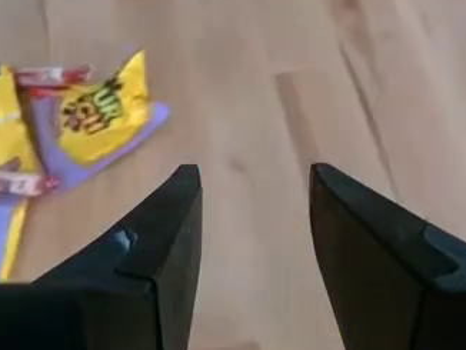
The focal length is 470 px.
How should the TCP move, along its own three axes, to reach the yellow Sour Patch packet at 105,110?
Left by 2.8 inches / down by 1.2 inches / forward by 5.3 inches

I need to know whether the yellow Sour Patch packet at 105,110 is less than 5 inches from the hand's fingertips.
No

